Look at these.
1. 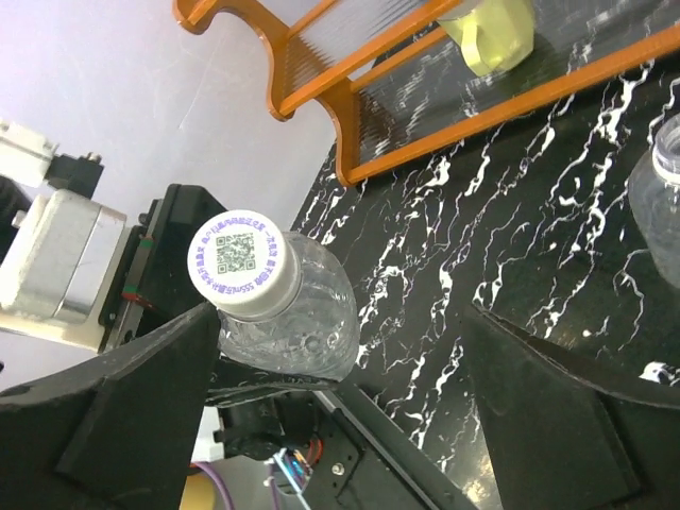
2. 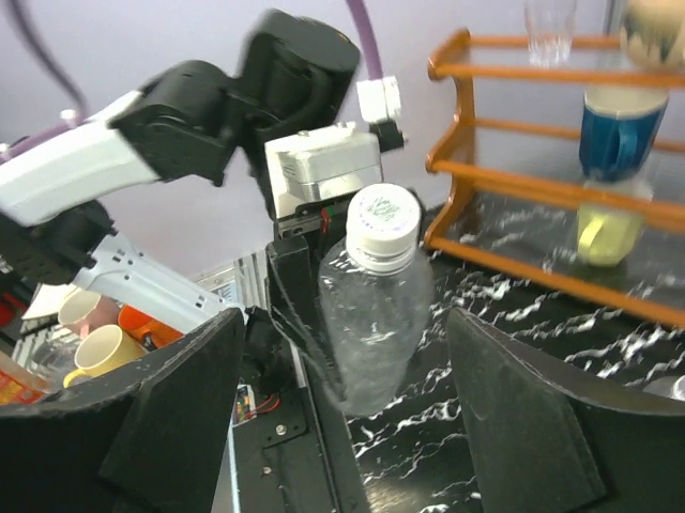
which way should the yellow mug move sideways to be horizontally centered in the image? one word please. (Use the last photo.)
Right.
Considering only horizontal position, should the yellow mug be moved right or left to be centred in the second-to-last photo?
Left.
